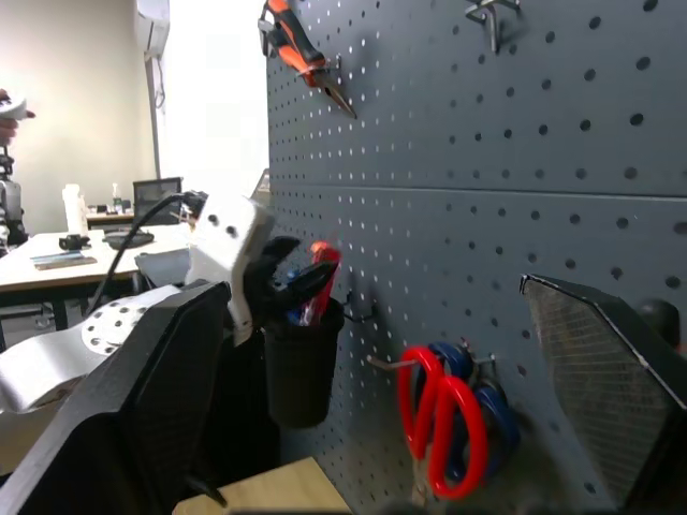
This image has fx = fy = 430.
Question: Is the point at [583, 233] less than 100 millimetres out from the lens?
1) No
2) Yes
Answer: 1

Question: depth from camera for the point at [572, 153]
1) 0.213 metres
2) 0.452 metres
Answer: 1

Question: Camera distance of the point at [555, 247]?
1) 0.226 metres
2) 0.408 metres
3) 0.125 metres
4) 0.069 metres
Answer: 1

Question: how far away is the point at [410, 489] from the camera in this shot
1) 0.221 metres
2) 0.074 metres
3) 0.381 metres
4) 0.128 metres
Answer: 3

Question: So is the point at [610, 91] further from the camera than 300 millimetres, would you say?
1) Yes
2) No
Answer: 2

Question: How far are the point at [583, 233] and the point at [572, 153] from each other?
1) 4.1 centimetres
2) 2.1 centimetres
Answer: 1

